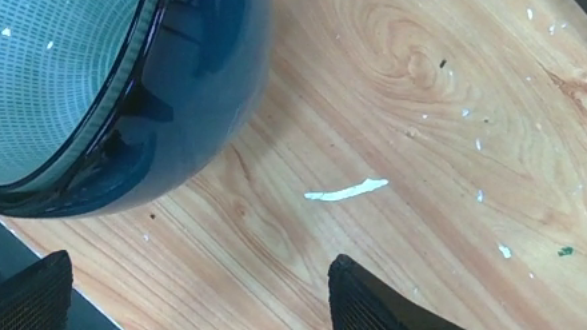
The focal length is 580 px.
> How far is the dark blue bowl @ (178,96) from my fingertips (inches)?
roughly 1.7in
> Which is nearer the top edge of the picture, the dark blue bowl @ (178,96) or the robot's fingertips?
the dark blue bowl @ (178,96)
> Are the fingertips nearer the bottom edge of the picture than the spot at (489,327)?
no
